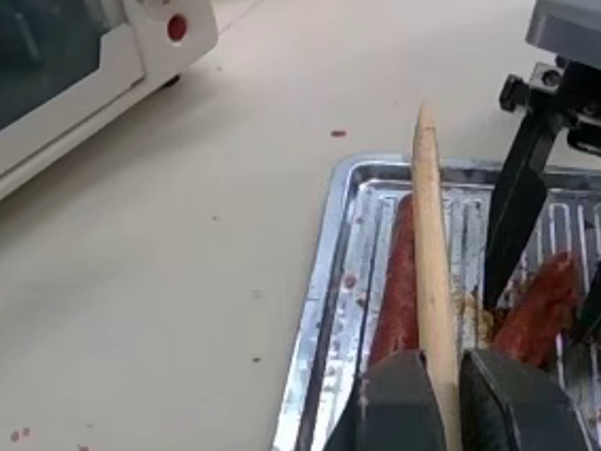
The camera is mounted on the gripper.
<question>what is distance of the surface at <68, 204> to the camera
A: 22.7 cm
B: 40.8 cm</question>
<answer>B</answer>
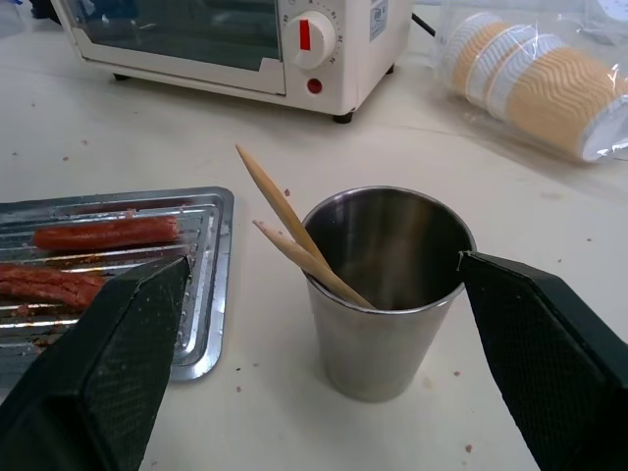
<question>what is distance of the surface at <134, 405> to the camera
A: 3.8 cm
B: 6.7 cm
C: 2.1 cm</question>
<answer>B</answer>
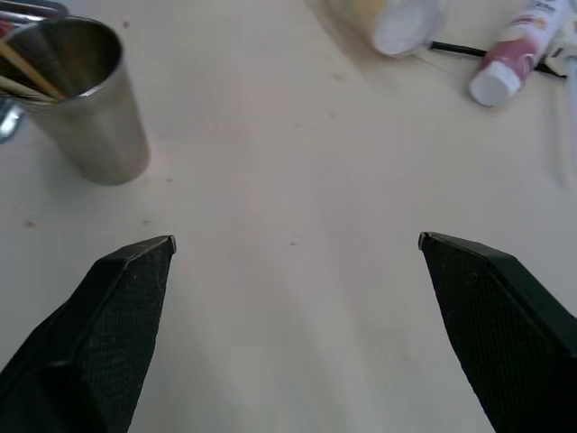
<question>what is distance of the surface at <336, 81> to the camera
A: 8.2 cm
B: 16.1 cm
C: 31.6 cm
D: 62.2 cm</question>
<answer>C</answer>
